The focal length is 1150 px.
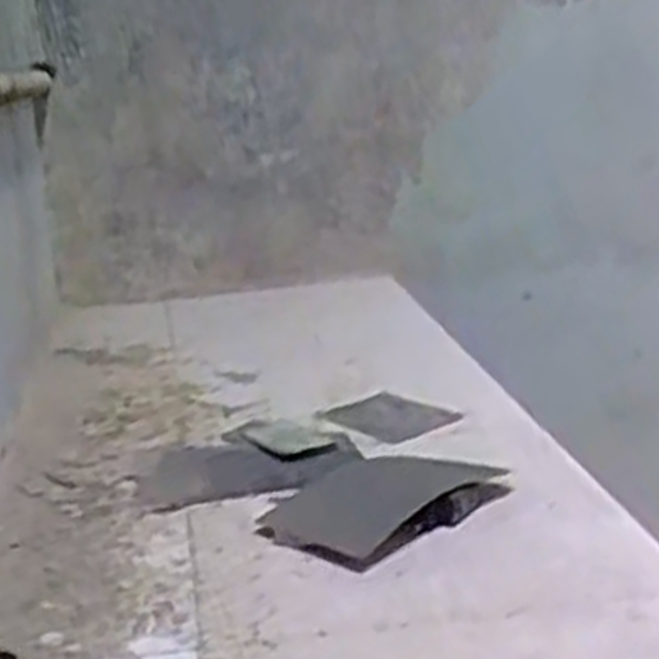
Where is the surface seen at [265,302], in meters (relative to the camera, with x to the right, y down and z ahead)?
(-0.109, -0.046, 1.959)

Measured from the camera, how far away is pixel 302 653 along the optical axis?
0.886m

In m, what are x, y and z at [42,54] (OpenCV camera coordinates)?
(-0.501, -0.481, 1.984)

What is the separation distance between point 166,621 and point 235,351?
2.541ft

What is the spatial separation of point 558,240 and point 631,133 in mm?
236

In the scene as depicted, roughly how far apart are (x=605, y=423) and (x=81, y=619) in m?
1.451

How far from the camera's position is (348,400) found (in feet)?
4.795

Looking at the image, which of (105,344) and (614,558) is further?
(105,344)

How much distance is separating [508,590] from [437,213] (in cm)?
119.8

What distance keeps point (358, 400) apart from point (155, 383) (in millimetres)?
294

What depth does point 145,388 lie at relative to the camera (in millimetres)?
1545

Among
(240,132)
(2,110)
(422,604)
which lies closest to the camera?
(422,604)

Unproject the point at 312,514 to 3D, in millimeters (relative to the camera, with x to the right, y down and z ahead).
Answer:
(-17, 177, 1103)

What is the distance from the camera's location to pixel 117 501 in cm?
118.6

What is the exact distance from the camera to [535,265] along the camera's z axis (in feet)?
7.070

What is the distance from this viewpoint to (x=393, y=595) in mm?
971

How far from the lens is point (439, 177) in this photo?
6.799ft

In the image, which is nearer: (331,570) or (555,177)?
(331,570)

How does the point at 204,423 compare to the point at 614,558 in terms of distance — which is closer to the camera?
the point at 614,558

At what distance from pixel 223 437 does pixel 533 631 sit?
1.725ft

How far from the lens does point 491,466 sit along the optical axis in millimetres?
1175

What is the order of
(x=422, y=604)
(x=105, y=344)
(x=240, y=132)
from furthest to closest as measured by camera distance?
(x=240, y=132)
(x=105, y=344)
(x=422, y=604)

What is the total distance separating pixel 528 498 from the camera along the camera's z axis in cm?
111.1
